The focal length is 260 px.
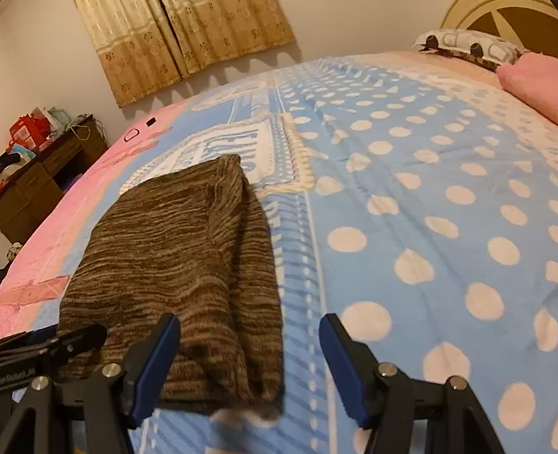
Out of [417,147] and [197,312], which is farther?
[417,147]

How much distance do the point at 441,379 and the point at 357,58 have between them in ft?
3.67

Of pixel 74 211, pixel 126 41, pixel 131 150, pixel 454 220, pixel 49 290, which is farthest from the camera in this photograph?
pixel 126 41

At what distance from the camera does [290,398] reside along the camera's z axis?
11.9 centimetres

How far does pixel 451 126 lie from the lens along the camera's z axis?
30.0 centimetres

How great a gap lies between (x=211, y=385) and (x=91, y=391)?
0.256 feet

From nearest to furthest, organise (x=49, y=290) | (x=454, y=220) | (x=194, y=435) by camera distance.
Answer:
1. (x=194, y=435)
2. (x=454, y=220)
3. (x=49, y=290)

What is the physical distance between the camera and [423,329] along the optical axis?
0.13m

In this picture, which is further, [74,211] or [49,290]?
[74,211]

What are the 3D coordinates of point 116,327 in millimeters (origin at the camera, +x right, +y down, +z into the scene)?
(-114, 70, 151)

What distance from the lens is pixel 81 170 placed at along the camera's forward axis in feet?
5.47

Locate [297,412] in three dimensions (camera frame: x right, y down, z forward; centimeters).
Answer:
(1.3, 9.5, 11.2)

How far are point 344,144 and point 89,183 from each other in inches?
24.63

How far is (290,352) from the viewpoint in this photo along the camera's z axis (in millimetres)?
140

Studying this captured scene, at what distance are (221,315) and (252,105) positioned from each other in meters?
0.58

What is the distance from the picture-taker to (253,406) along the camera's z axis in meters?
0.12

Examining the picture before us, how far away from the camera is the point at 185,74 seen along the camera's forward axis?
1647mm

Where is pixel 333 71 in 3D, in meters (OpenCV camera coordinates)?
(0.186, -0.493, 0.720)

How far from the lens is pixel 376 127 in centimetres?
33.4

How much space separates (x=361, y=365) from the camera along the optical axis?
0.07m

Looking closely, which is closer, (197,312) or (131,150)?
(197,312)

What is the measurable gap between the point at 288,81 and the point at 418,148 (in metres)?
0.62
